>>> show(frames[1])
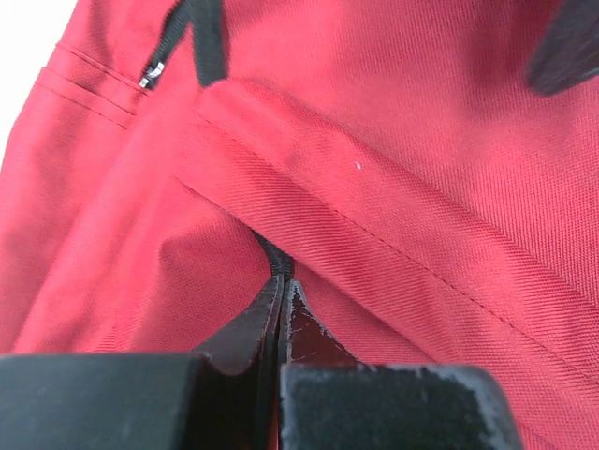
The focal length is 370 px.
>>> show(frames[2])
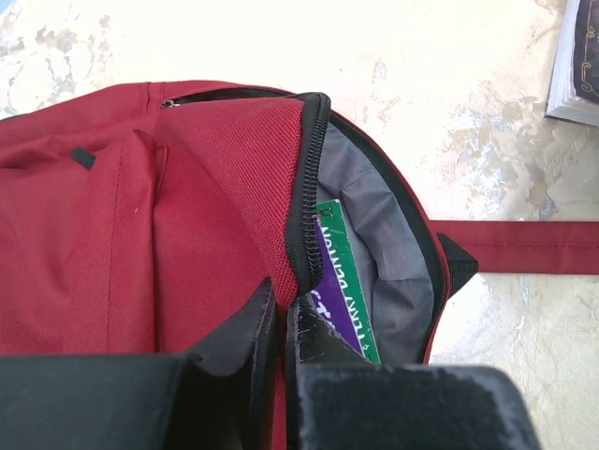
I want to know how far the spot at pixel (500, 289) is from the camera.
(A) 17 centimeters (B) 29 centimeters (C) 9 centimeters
(B) 29 centimeters
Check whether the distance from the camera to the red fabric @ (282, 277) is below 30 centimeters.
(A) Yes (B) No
(A) Yes
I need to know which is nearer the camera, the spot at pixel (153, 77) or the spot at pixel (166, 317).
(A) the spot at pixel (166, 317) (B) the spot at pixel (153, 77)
(A) the spot at pixel (166, 317)
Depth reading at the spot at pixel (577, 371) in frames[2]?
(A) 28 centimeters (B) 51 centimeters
(A) 28 centimeters
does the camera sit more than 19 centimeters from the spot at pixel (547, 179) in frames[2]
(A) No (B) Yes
(B) Yes
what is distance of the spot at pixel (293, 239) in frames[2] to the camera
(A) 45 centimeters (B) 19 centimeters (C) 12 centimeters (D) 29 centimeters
(C) 12 centimeters
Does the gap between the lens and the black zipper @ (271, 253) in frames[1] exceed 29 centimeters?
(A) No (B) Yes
(A) No
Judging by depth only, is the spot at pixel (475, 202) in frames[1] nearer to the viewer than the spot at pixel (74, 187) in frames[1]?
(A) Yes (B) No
(A) Yes
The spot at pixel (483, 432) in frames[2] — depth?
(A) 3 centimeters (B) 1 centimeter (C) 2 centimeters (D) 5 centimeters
(A) 3 centimeters
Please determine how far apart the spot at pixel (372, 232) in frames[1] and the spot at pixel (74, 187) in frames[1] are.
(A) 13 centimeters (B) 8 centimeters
(A) 13 centimeters
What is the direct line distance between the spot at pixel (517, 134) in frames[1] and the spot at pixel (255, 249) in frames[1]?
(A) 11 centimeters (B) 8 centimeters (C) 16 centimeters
(A) 11 centimeters
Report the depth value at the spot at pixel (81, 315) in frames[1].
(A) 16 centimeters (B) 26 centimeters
(A) 16 centimeters
